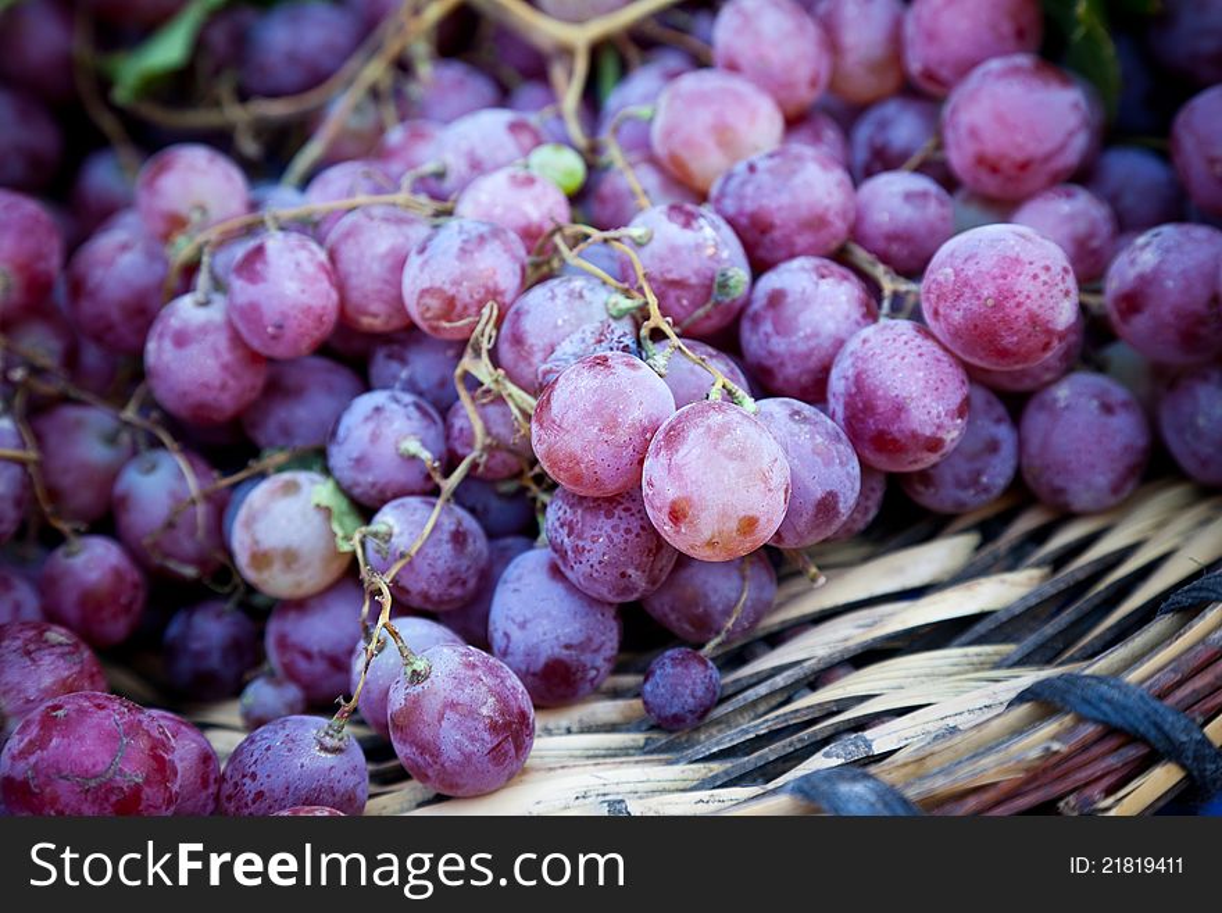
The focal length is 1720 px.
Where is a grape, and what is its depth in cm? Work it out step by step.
Location: (1000, 298)
Edges: (922, 286), (1075, 306)
Size in the image = √((1075 - 922)² + (306 - 286)²) = 154 px
Actual size ≈ 2.2 cm
Distance from the camera = focal length × actual size / size in the image = 1720 × 2.2 / 154 = 24.6 cm
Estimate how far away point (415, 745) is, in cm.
22.9
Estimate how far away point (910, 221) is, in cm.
27.5
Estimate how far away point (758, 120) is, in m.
0.282
